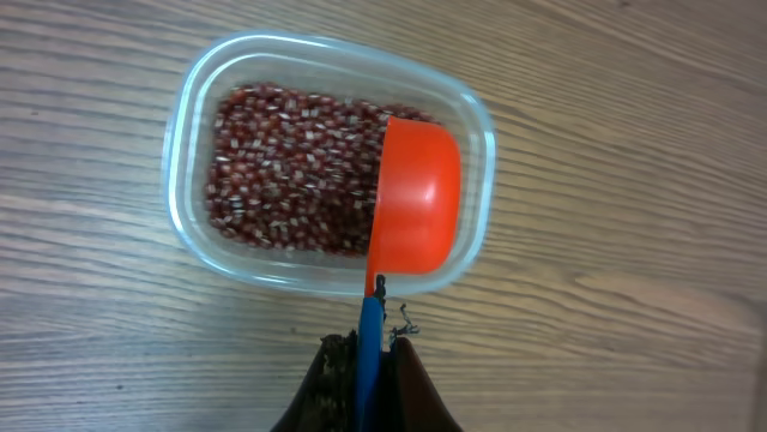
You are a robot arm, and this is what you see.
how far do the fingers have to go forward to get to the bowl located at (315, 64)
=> Looks like 5.1 inches.
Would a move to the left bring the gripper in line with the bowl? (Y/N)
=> Y
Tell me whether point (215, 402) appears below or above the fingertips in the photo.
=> In the photo, point (215, 402) is below the fingertips.
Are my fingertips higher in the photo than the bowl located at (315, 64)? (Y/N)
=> N.
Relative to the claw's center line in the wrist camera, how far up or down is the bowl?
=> The bowl is 2.3 inches up.
